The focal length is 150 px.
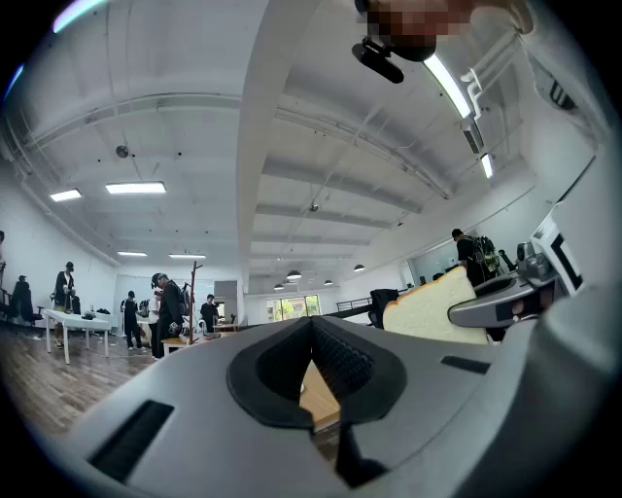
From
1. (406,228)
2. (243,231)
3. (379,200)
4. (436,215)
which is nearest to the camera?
(243,231)

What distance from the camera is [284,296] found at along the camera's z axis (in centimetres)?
659.7

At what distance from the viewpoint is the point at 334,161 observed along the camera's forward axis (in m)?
2.863

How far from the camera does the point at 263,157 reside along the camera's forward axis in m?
0.988

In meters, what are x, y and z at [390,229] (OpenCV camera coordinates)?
(3.669, -0.867, 6.330)

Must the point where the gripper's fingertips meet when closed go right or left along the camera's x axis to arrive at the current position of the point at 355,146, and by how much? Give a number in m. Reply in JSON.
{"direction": "right", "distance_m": 0.771}

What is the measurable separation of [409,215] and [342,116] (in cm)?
541.7

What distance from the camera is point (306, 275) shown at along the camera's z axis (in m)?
7.266

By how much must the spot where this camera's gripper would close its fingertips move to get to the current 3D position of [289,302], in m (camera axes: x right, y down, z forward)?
(-1.041, 2.492, 6.487)

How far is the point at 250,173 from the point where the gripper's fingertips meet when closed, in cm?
129.1

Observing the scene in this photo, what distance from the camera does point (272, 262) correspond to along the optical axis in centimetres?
687.4

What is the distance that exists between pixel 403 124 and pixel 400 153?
0.655 m

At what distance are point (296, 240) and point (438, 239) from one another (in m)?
5.974

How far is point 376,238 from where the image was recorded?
7.099 m

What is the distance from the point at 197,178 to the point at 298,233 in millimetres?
3849

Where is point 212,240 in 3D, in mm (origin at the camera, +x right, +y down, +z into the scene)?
(-3732, -263, 4946)

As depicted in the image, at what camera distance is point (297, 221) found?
4.919m

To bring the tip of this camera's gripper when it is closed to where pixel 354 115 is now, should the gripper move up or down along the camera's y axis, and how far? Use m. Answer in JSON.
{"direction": "up", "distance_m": 2.116}

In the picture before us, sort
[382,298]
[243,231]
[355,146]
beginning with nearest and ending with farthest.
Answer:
[382,298], [243,231], [355,146]

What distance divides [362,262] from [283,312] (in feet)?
14.900

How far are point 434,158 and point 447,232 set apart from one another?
3777 mm

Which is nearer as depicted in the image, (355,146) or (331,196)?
(355,146)

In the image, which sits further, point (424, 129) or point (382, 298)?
point (424, 129)

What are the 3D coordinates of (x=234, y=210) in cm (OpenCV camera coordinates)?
(-215.3, -104.6, 380.5)

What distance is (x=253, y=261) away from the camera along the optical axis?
6595 mm

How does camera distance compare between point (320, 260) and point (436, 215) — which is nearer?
point (436, 215)

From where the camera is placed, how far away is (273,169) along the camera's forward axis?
2.726 m
